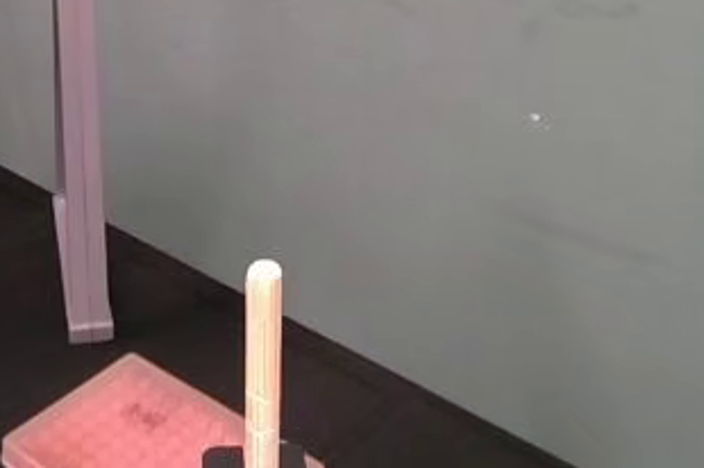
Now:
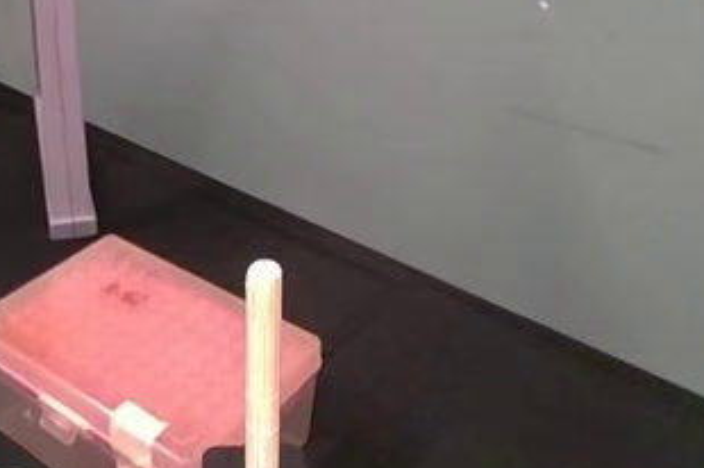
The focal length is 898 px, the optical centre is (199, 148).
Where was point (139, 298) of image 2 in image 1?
[158, 419]
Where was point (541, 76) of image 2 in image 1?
[533, 183]
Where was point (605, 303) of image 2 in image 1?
[593, 400]
